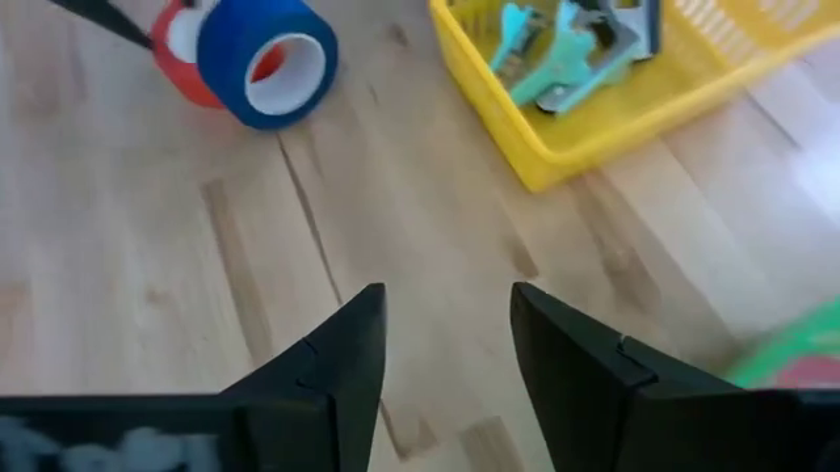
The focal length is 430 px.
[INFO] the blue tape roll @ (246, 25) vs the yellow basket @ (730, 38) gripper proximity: The blue tape roll.
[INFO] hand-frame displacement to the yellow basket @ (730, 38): Right: 5.8 inches, up: 2.9 inches, forward: 5.5 inches.
